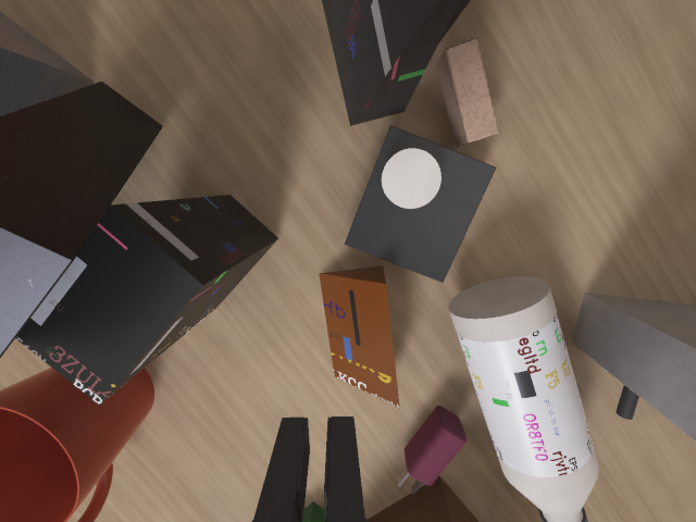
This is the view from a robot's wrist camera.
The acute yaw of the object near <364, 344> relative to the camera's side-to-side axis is 83°.
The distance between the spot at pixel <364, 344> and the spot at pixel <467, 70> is 7.0 inches.
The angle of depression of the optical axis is 77°.
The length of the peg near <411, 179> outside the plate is 0.4 inches.
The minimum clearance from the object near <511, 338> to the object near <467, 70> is 3.7 inches.
